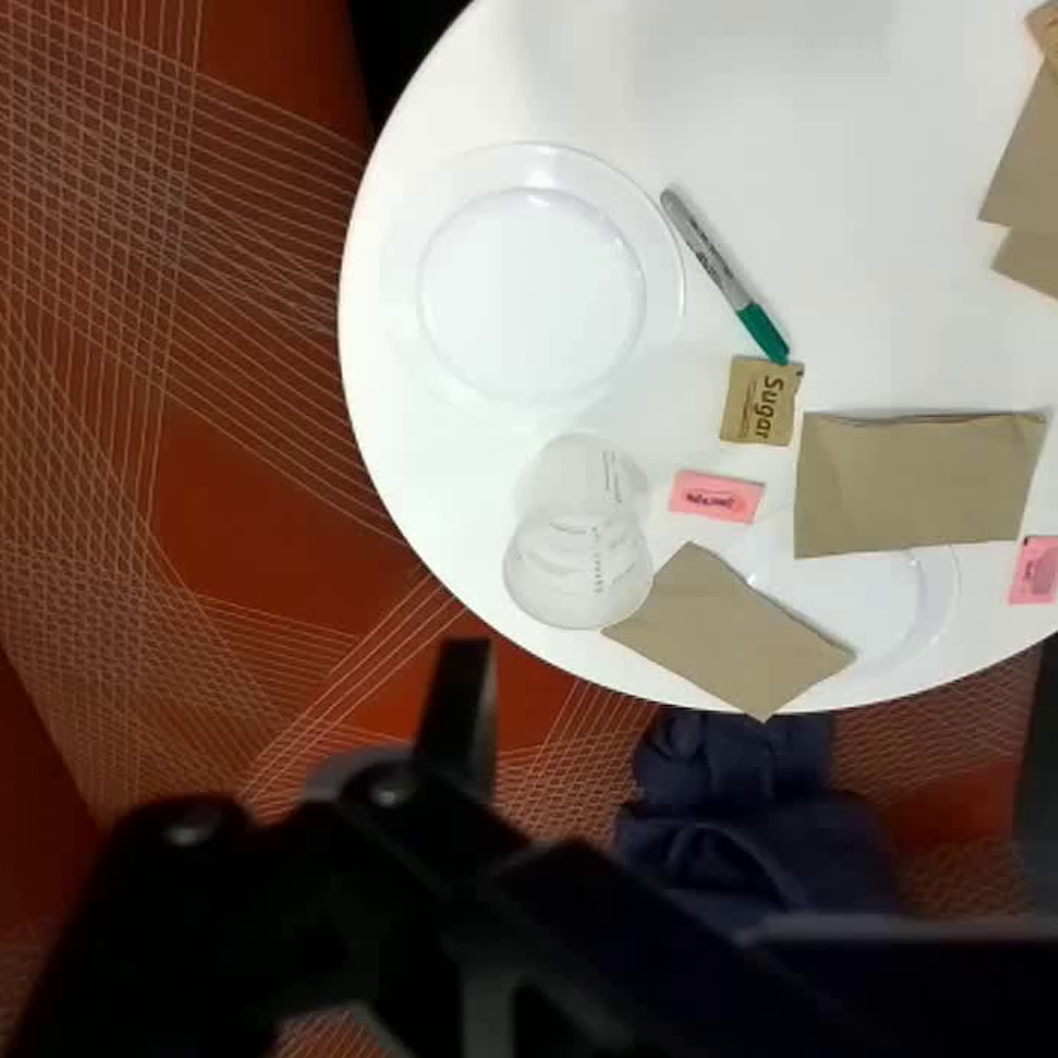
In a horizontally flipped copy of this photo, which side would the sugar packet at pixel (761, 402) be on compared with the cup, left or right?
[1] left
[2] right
1
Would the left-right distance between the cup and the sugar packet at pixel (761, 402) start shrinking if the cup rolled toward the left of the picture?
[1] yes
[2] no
2
